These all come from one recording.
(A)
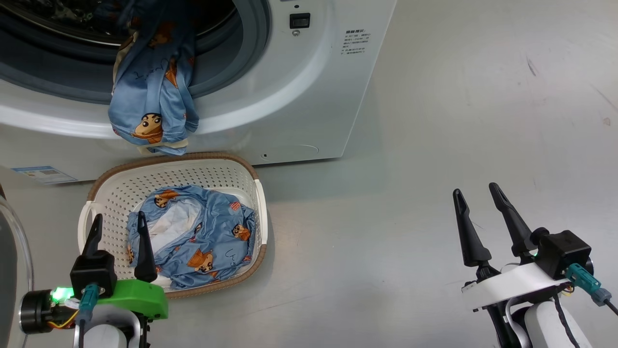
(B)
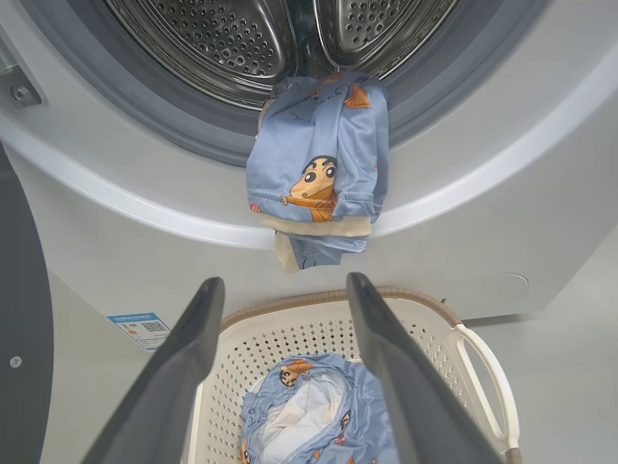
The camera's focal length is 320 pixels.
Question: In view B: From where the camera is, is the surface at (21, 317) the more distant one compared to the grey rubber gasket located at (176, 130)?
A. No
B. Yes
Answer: A

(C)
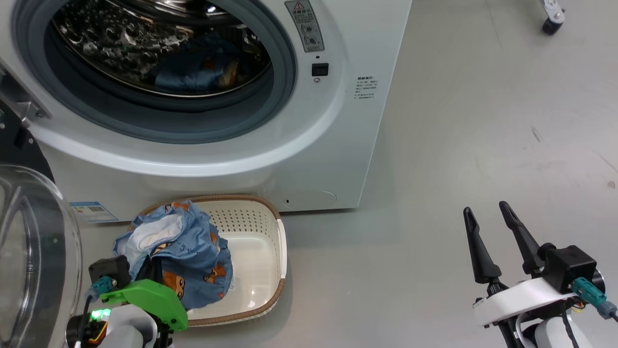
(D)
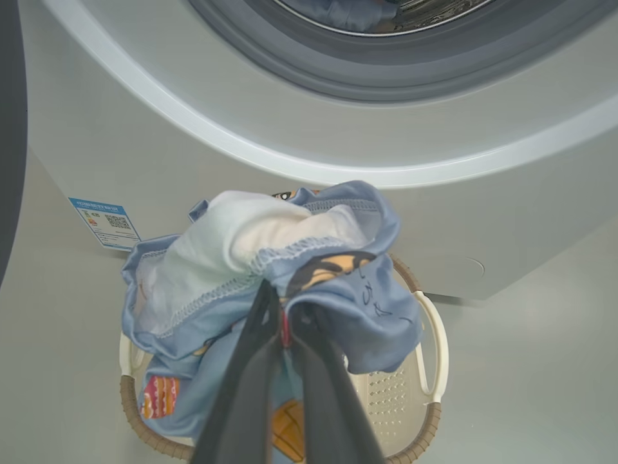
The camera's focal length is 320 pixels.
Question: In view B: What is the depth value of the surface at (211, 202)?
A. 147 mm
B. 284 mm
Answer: B

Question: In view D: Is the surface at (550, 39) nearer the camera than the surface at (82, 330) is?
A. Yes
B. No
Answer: A

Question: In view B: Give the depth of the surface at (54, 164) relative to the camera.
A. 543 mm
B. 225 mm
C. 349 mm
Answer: B

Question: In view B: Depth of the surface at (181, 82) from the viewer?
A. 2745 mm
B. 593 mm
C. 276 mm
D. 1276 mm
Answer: C

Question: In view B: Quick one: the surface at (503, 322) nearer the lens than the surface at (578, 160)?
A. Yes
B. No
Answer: B

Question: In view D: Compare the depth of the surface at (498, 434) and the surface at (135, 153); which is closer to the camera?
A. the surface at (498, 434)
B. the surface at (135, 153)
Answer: B

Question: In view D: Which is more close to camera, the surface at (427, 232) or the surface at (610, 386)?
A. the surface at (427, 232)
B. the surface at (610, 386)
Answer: A

